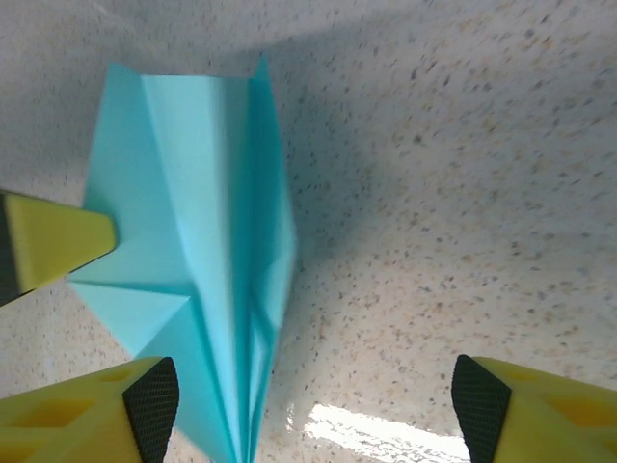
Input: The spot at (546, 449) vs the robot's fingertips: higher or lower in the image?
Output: lower
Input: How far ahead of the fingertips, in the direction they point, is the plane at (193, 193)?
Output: 8.6 centimeters
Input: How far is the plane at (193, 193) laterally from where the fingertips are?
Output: 5.2 centimeters left
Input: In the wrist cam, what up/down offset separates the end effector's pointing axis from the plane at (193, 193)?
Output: 1.6 centimeters up
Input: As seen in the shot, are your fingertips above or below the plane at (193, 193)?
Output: below
